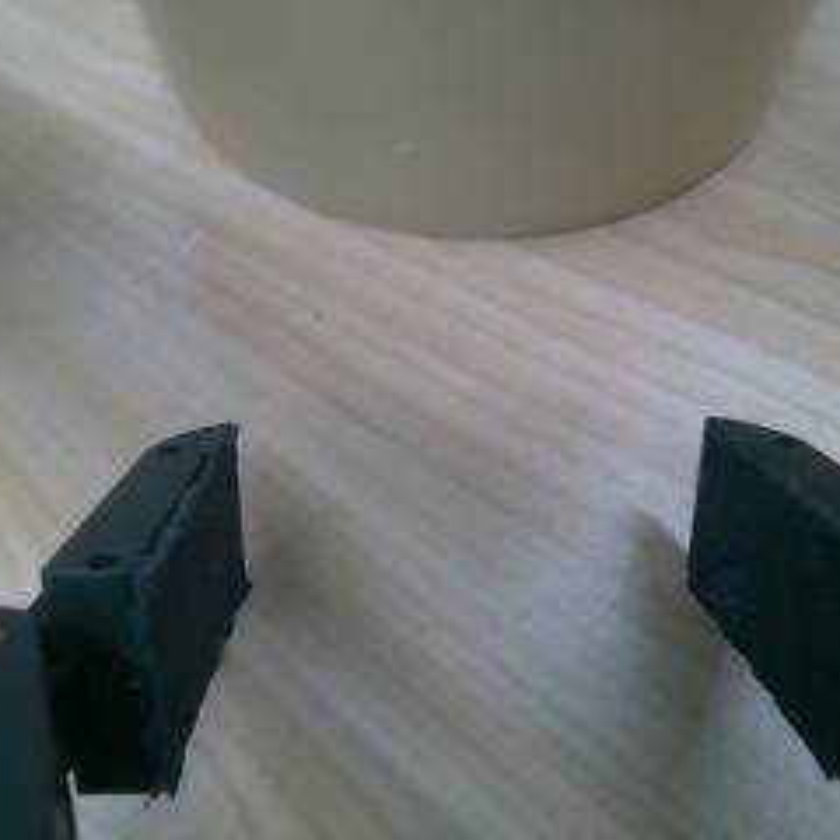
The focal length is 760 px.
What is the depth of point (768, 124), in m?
0.153
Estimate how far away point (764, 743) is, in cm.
9.7
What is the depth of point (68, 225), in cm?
14.0
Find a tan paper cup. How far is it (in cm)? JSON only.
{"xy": [460, 117], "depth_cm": 11.5}
